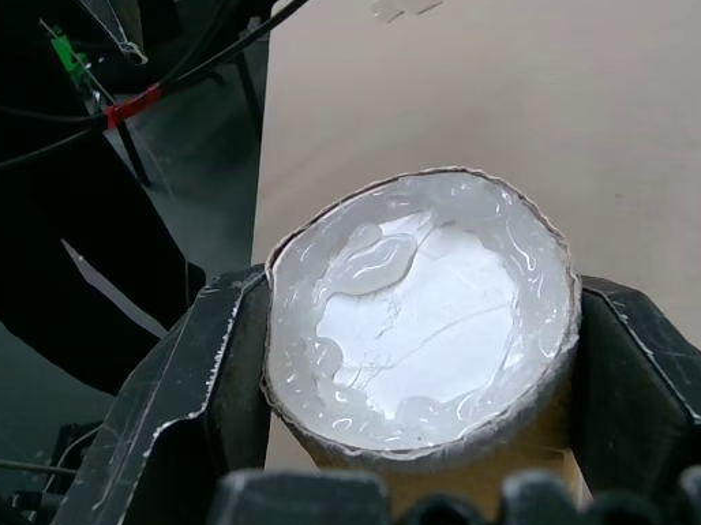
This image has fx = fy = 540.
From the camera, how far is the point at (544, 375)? 7cm
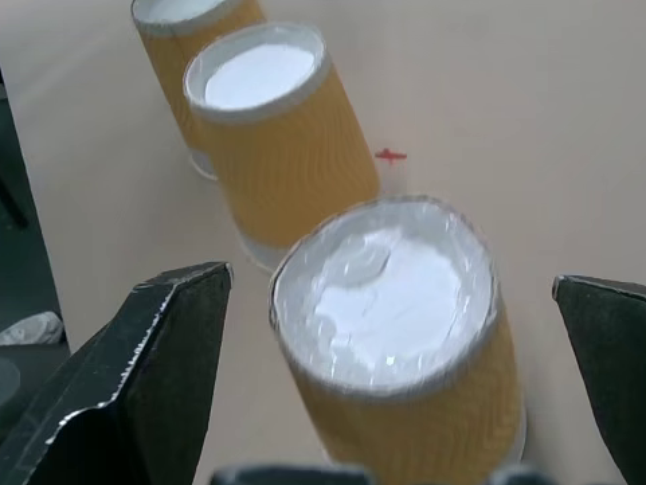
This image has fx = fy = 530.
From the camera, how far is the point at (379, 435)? 12cm
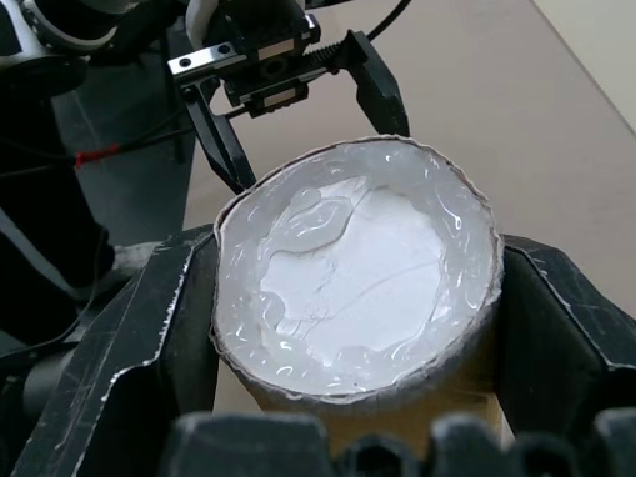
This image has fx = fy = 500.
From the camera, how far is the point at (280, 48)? 23cm
